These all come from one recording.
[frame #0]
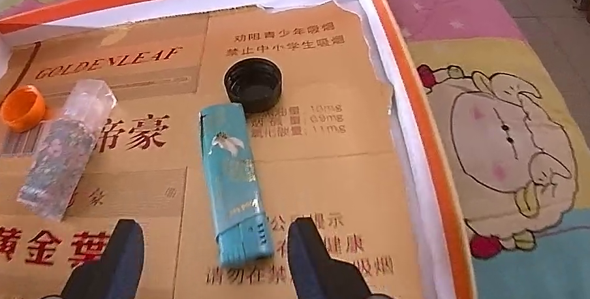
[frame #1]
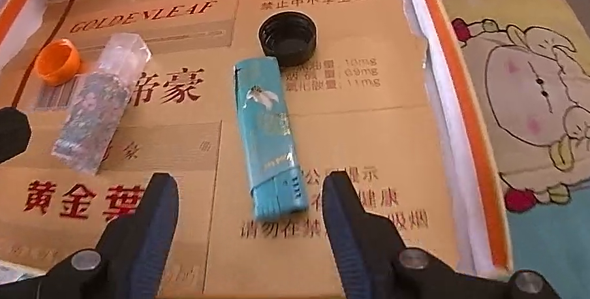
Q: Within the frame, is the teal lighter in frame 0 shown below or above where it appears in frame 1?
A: Below.
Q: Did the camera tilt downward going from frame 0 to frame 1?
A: Yes.
